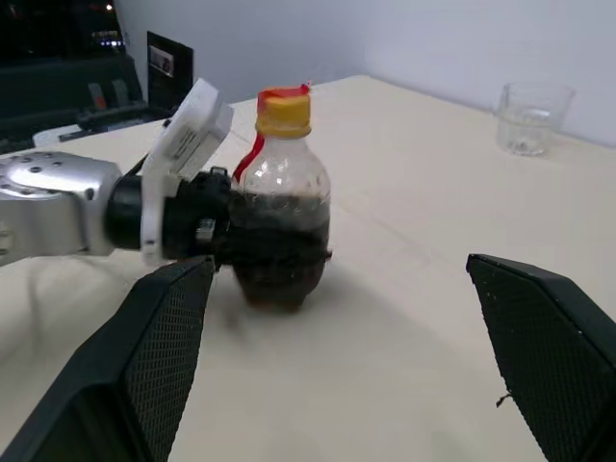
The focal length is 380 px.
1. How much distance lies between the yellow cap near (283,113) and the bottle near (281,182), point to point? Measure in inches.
1.7 in
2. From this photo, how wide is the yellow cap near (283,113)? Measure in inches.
1.3 in
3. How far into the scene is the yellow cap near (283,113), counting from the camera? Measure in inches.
8.9 in
